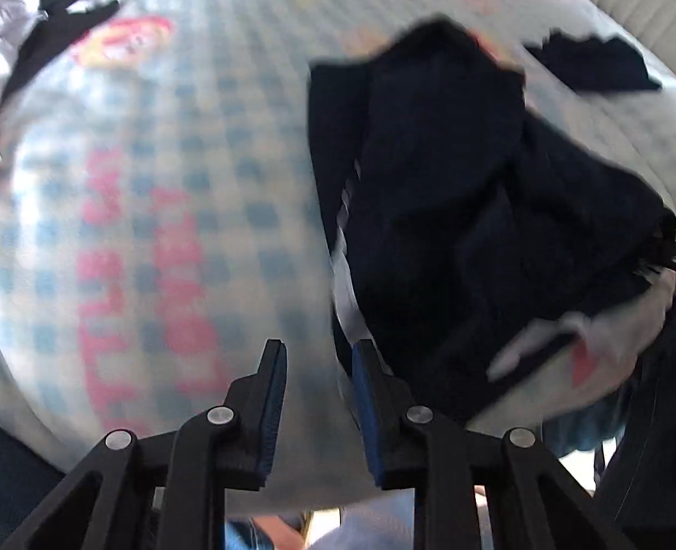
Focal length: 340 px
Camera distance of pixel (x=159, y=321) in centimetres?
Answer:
12.7
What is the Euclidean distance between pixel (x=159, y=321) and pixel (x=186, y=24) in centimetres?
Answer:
31.1
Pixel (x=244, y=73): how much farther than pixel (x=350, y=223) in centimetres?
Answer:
5.4
